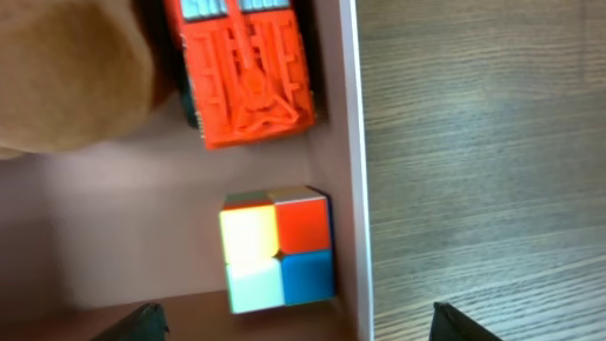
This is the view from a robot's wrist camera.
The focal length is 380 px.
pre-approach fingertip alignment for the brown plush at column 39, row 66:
left by 9 cm and up by 5 cm
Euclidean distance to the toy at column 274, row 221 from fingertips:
8 cm
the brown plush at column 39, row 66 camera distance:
13 cm
